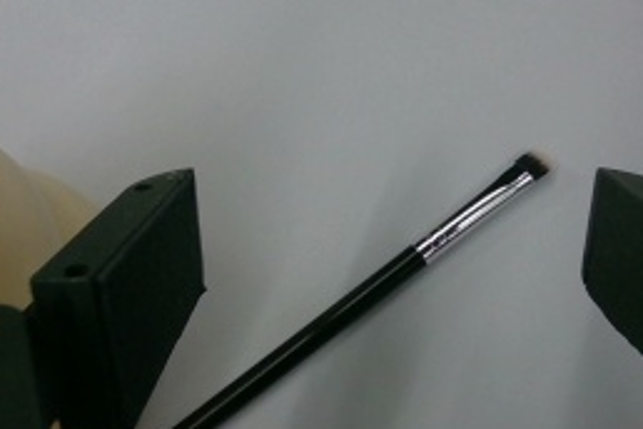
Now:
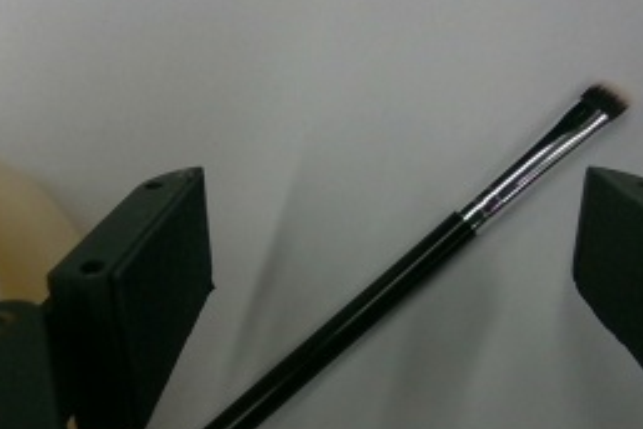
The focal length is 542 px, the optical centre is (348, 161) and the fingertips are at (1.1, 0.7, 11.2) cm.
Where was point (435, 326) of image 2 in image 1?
[388, 342]
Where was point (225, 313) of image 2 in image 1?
[227, 312]
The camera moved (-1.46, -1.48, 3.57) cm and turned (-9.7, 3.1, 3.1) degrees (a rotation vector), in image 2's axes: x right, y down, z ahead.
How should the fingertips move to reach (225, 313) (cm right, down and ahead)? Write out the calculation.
In image 1: (227, 312)
Lens distortion: small
Without the rotation = (227, 312) rotated by (9.7, -3.1, -3.1) degrees = (206, 225)
Shift in y = 225 − 313 = -88 px
Pixels from centre = 225 − 161 = 64 px
Depth = (focal length × move down − pixels from centre × move ahead) ÷ shift = (542 × (-1.48) − 64 × 3.57) ÷ (-88) = (-802.16 − 228.48) ÷ (-88) = -1030.64 ÷ (-88) = 11.7 cm
Right of the camera = (x − centre x) × depth ÷ focal length = (225 − 348) × 11.7 ÷ 542 = -2.7 cm
Down from the camera = (y − centre y) × depth ÷ focal length = (313 − 161) × 11.7 ÷ 542 = 3.3 cm
Offset = (right, down, depth) − fingertips = (-2.7, 3.3, 11.7) − (1.1, 0.7, 11.2) = (-3.8, 2.6, 0.5) cm
Would the fingertips close on that exact spot? no
